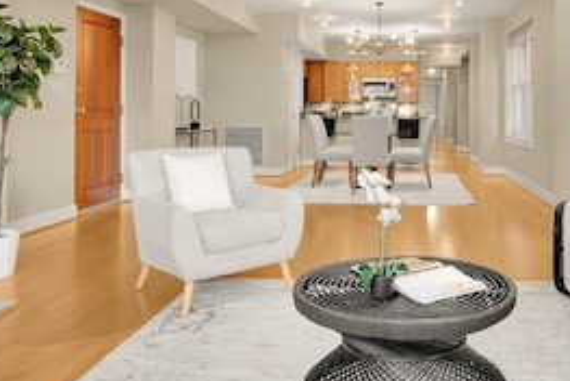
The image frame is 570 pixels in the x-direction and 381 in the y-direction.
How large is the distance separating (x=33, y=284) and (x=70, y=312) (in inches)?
27.8

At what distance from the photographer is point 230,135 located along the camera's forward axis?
990cm

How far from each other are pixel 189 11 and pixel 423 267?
6.19 metres

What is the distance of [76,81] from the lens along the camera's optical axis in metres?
6.57

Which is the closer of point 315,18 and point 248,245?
point 248,245

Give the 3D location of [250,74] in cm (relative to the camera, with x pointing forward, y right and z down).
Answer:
(987, -51, -188)

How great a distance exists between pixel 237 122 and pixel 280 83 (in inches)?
36.4

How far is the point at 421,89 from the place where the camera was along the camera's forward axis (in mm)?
14230

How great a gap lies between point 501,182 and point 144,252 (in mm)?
6370

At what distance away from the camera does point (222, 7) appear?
8.00 meters

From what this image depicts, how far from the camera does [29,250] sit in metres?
5.11

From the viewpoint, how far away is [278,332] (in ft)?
10.1

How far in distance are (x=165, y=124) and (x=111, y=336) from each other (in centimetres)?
499

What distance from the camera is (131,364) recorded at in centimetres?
281

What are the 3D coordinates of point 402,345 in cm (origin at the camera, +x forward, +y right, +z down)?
(217, 42, 53)

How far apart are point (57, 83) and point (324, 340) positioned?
4267 mm

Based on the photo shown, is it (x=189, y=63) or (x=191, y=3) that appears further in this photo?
(x=189, y=63)

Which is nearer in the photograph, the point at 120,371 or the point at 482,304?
the point at 482,304

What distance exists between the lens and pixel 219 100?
10024 millimetres

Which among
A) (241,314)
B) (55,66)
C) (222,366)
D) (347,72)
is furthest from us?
(347,72)

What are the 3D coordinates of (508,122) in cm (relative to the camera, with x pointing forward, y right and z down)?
(925, 354, -108)

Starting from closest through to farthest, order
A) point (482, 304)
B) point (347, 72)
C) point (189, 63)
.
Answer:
point (482, 304) → point (189, 63) → point (347, 72)

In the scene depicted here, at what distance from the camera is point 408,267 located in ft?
7.85
